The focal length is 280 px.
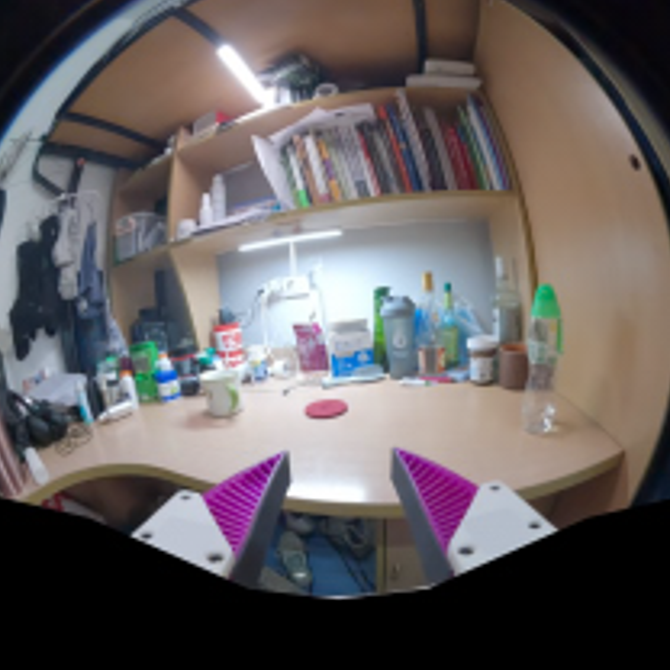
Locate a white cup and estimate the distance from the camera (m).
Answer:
(223, 391), 0.565 m

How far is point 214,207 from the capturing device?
805 millimetres

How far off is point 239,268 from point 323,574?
1272mm

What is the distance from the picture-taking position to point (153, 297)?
1067 millimetres

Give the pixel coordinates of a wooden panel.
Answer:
[591, 210]

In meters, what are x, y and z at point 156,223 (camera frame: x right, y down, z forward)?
(-0.634, -0.399, 0.792)

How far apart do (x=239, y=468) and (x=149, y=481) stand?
984 millimetres

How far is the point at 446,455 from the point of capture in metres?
0.347

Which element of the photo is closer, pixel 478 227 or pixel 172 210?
pixel 172 210

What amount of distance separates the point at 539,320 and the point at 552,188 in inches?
12.52

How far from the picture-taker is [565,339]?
0.437m

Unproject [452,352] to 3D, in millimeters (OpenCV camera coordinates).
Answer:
(322, 47, 726)

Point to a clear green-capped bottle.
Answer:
[545, 346]

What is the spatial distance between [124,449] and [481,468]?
2.009 ft

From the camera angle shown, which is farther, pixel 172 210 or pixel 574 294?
pixel 172 210

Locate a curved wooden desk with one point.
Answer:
(317, 462)

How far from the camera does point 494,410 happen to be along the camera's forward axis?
1.498 feet

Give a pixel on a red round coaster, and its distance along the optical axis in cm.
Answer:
(326, 407), 57.7 cm

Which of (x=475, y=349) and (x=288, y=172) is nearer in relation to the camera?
(x=475, y=349)

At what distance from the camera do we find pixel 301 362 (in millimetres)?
921

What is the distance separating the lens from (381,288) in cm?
80.1

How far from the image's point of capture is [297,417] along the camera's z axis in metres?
0.549
